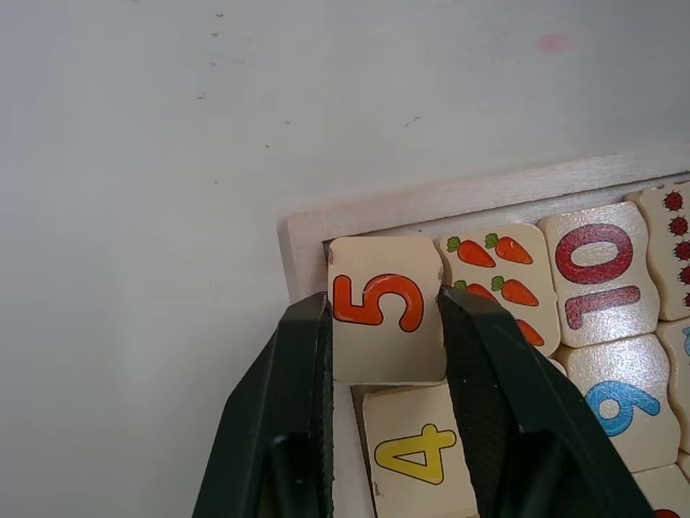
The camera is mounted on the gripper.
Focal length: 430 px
What's the depth to the spot at x=132, y=369, in cm? Leave out the unit. Answer: 11.0
Estimate the real-world distance between the spot at x=114, y=117 and the spot at x=132, y=369. [cm] Leave out the unit. Answer: 6.6
For this image, determine the depth of the spot at x=224, y=465. [cm] Leave out the unit. Answer: 5.6
